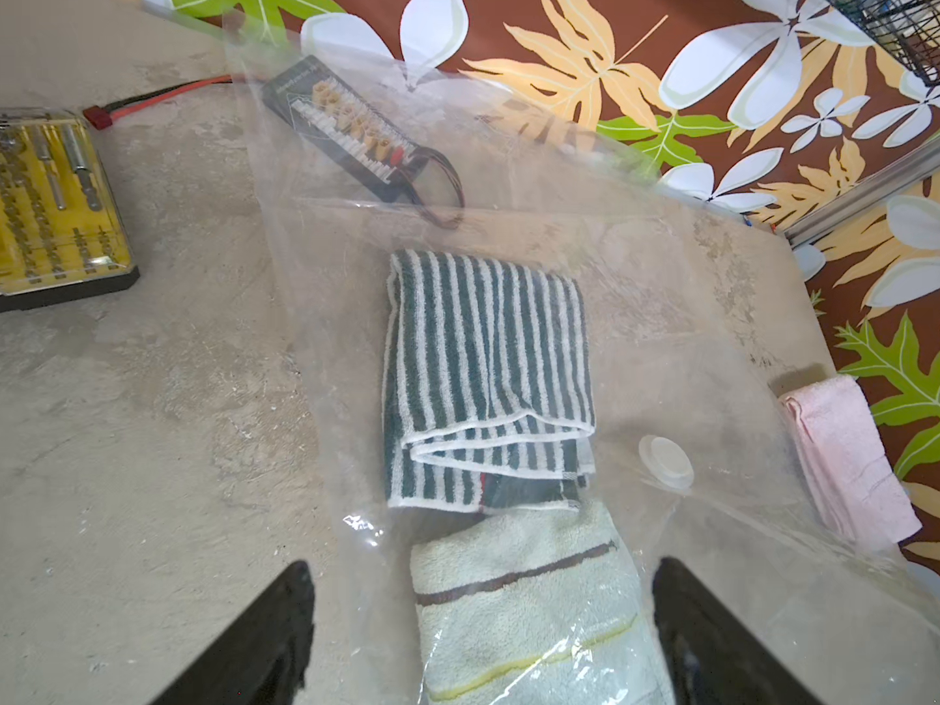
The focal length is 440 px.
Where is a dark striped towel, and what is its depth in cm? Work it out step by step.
Location: (480, 358)
Edge pixels: (484, 510), (495, 259)
Size in pixels = sqrt((495 - 484)^2 + (510 - 259)^2) = 251 px
Physical size ≈ 19.9 cm
Depth = focal length * physical size / size in pixels = 440 * 19.9 / 251 = 34.9 cm
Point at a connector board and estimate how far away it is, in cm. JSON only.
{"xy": [350, 133], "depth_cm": 40.2}
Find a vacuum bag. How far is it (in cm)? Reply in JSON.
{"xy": [682, 306], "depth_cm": 56.0}
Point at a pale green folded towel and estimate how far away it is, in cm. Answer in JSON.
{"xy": [519, 603], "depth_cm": 29.7}
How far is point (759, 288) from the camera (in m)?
0.663
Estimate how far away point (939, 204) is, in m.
0.647
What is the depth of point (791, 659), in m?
0.435
